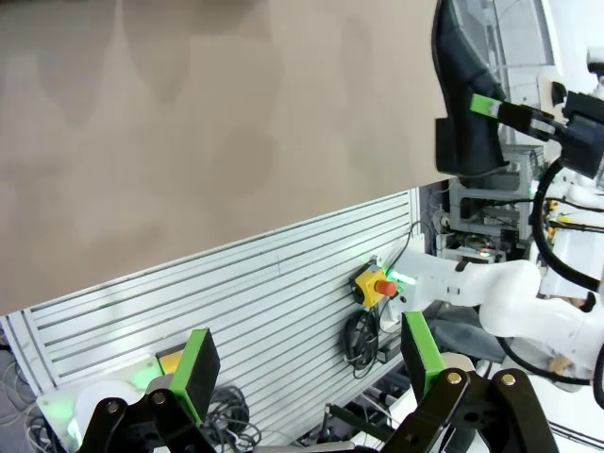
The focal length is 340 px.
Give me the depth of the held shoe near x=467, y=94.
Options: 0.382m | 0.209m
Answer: 0.382m
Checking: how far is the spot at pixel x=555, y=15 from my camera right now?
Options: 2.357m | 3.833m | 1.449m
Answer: 2.357m
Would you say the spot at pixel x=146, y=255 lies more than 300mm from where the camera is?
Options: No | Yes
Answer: Yes
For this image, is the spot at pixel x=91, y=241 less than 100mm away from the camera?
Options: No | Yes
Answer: No
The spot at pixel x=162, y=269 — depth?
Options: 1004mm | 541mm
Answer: 541mm
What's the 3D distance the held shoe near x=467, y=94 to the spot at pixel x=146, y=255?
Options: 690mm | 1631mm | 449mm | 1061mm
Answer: 449mm
